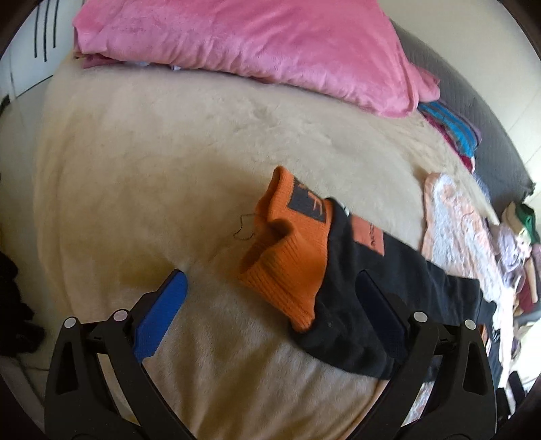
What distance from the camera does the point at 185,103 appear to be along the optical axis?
0.605 ft

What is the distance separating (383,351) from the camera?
0.106 m

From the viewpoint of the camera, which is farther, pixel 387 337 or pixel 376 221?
pixel 376 221

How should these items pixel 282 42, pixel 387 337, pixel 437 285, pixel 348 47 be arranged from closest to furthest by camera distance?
pixel 387 337
pixel 437 285
pixel 282 42
pixel 348 47

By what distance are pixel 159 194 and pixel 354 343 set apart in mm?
158

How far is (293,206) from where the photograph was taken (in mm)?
117

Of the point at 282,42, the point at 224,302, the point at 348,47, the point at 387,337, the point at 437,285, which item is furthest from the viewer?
the point at 348,47

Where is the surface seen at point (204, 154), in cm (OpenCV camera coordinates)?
(-5.2, -4.9, 15.6)

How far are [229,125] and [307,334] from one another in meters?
0.187

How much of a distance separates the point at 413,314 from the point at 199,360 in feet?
0.336

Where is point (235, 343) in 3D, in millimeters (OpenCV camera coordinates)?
(-18, 67, 95)

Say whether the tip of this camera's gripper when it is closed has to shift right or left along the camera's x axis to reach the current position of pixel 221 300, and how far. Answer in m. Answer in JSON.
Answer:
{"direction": "left", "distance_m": 0.026}

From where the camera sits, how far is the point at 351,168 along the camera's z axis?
0.225 m

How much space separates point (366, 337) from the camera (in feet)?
0.357

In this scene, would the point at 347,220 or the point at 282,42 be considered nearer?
the point at 347,220

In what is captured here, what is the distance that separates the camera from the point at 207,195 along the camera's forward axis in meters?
0.138

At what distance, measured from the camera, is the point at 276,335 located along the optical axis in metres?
0.104

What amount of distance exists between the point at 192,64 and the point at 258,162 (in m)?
0.181

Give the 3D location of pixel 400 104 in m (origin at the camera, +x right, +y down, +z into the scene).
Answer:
(0.393, -0.334, 0.469)

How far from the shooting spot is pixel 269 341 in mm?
101

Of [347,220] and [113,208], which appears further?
[347,220]

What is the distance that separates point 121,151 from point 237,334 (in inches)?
6.12

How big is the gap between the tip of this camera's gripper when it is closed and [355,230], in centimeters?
7.5

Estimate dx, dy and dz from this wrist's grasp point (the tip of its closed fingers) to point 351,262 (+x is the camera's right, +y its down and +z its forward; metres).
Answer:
(0.056, -0.003, 0.003)

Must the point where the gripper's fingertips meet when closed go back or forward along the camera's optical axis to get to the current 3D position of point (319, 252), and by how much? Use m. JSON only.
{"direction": "back", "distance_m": 0.021}

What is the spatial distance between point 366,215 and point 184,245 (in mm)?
163

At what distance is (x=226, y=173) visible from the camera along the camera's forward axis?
154 millimetres
